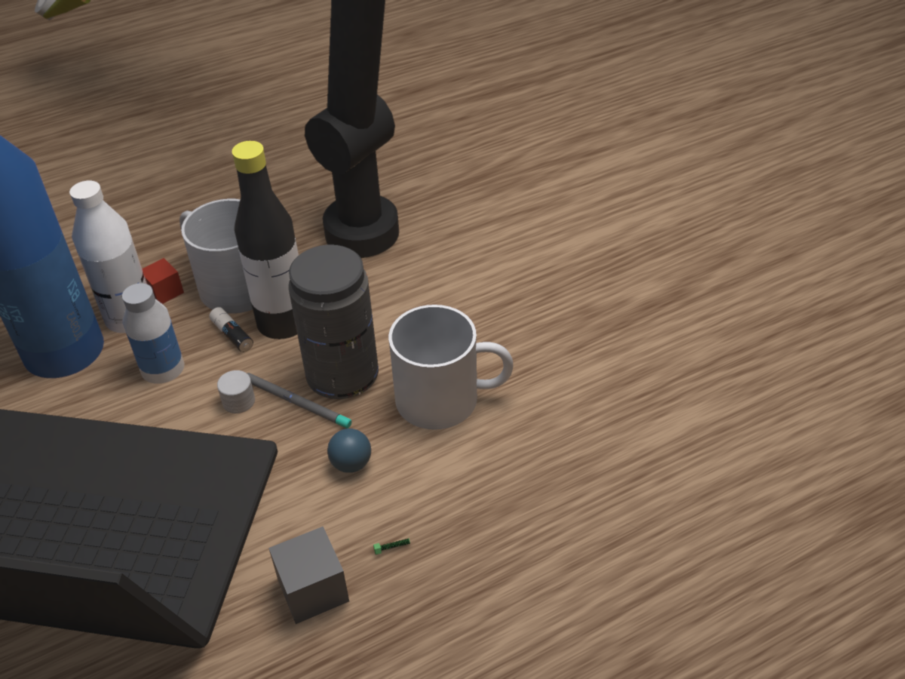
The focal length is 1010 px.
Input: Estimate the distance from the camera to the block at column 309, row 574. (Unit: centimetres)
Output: The depth is 85.2 cm.
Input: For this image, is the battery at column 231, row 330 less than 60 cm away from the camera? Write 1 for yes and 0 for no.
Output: 0
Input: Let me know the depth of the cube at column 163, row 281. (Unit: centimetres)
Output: Roughly 114.8 cm from the viewpoint.
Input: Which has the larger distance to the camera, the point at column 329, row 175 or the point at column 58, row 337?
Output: The point at column 329, row 175 is the more distant one.
